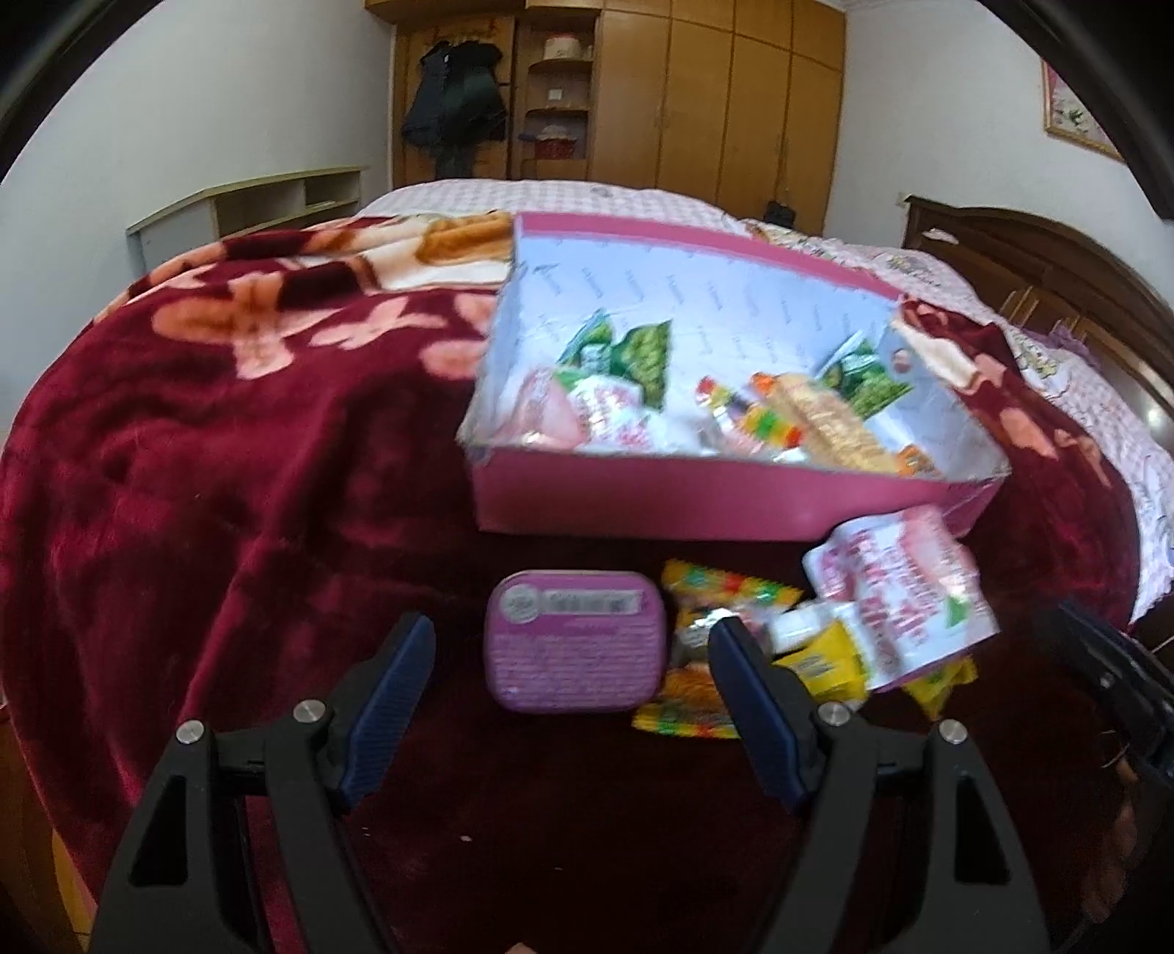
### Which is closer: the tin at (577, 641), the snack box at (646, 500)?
the tin

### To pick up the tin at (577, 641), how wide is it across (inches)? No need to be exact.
2 inches

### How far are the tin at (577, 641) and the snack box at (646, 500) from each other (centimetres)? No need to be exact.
6 centimetres

